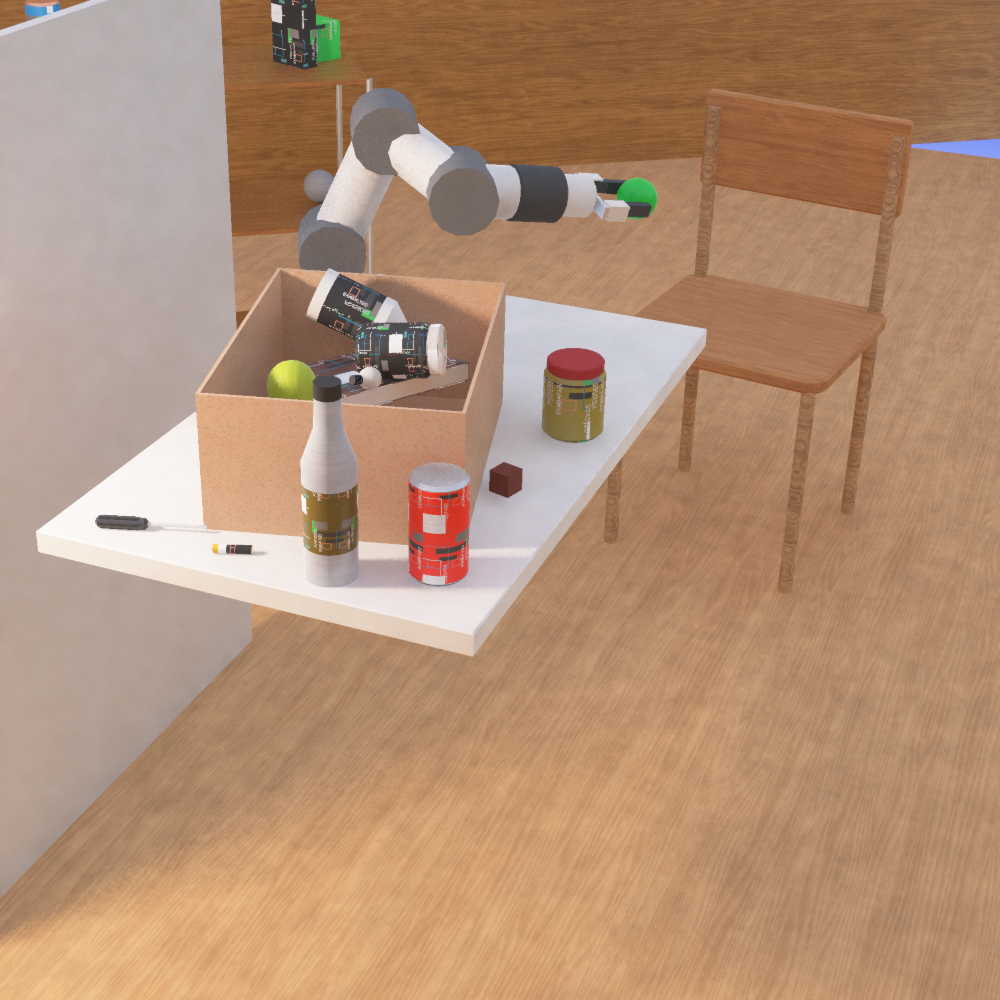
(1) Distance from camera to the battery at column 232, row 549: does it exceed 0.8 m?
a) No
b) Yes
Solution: b
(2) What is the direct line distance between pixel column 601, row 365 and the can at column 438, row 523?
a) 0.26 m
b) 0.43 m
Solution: b
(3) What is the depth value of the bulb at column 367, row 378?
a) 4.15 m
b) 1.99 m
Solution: b
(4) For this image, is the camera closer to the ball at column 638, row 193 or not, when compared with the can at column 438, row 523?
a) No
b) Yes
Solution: a
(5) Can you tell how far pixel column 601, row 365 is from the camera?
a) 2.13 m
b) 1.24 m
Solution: a
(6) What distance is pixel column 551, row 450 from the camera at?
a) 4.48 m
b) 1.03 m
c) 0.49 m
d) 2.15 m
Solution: d
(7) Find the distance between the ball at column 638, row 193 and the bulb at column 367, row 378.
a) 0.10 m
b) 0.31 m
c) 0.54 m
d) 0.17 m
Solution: c
